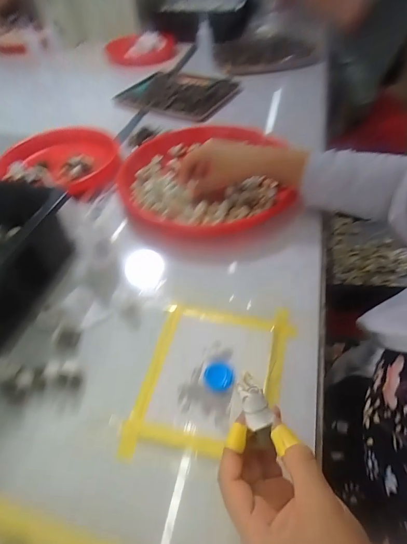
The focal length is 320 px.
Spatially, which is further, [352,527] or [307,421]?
[307,421]

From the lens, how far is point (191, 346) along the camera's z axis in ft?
1.145

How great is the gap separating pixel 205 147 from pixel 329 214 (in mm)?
203

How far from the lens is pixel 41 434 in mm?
301

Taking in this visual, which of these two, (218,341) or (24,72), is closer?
(218,341)

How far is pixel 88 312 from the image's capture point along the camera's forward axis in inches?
15.23

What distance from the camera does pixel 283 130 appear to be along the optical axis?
47.13 inches

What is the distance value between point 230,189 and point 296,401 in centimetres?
31.9

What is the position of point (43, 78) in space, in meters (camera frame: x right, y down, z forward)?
(-0.546, -0.662, 1.099)

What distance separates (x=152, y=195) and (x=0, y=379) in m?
0.312

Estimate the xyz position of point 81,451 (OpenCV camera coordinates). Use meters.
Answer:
(-0.111, 0.163, 0.293)

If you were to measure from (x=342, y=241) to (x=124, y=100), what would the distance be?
2.127 ft

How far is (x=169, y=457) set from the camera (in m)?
0.287

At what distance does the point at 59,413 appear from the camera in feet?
1.034

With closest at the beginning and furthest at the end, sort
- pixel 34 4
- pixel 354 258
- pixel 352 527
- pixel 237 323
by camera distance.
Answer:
pixel 352 527 → pixel 237 323 → pixel 354 258 → pixel 34 4

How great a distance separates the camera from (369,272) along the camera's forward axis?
70.2 centimetres

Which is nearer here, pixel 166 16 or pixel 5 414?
pixel 5 414

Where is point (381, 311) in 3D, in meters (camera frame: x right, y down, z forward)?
(0.176, 0.039, 0.317)

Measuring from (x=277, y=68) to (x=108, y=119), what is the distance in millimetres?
659

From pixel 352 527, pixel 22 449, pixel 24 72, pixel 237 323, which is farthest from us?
pixel 24 72

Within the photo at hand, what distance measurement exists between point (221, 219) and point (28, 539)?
0.395m

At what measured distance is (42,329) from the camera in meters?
0.362

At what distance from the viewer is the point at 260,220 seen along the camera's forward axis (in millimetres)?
444
